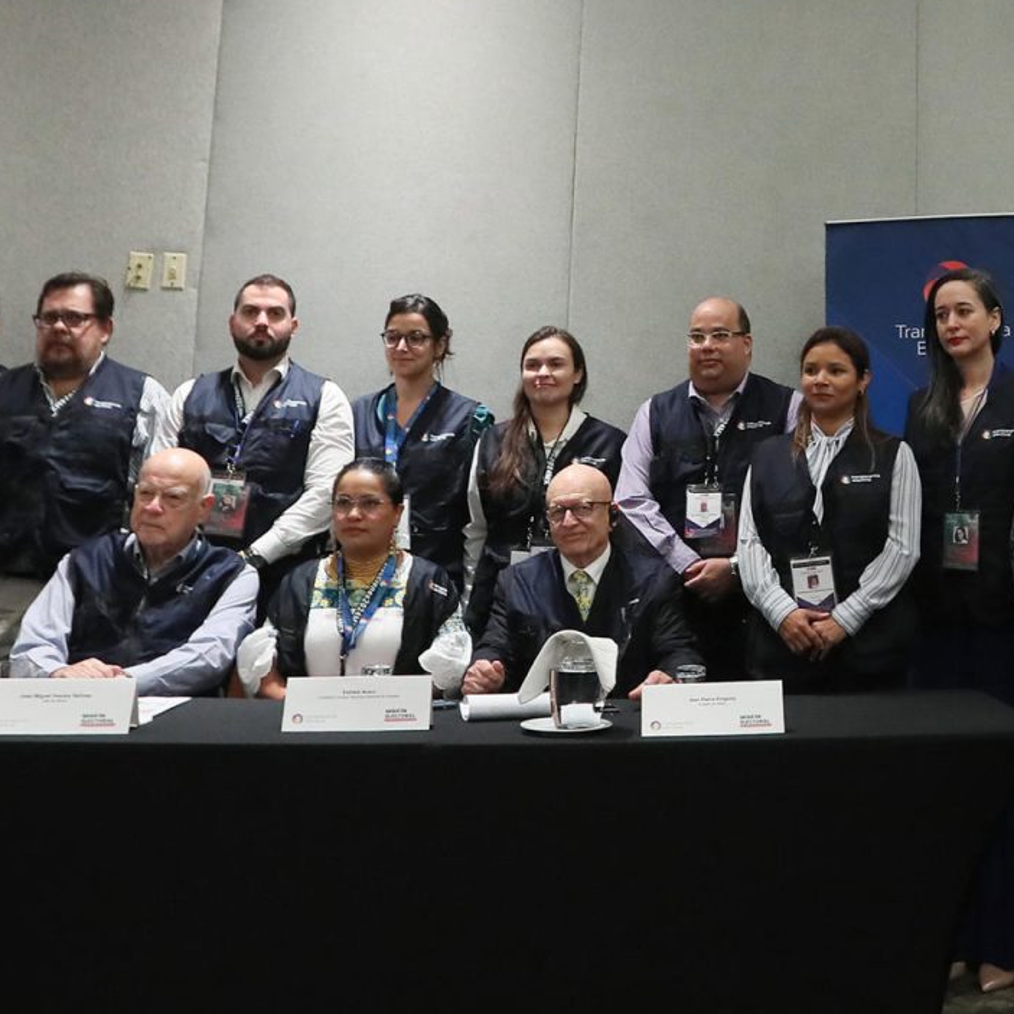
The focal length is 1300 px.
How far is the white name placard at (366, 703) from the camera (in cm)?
211.1
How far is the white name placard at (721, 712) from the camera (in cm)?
212.5
